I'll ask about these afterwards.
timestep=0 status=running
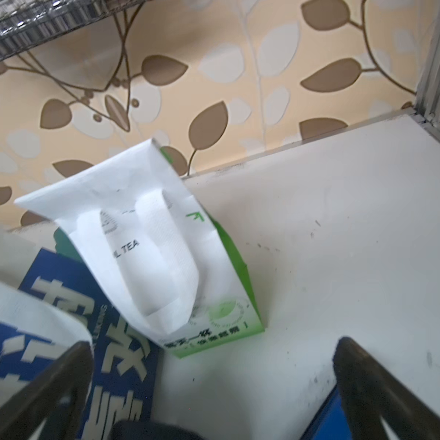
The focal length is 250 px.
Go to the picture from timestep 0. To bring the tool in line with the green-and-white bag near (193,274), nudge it left.
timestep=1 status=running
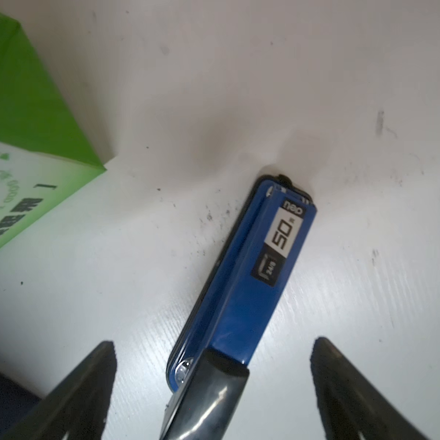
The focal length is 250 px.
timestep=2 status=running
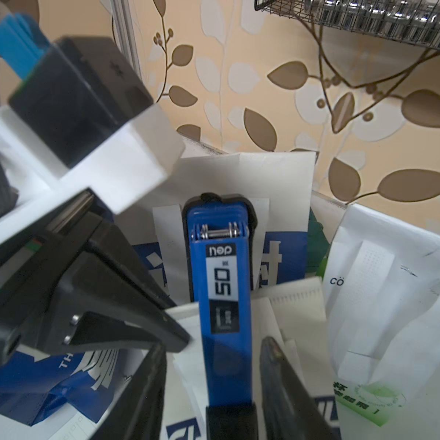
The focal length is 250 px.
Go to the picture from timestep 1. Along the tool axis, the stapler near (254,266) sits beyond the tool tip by 4 cm.
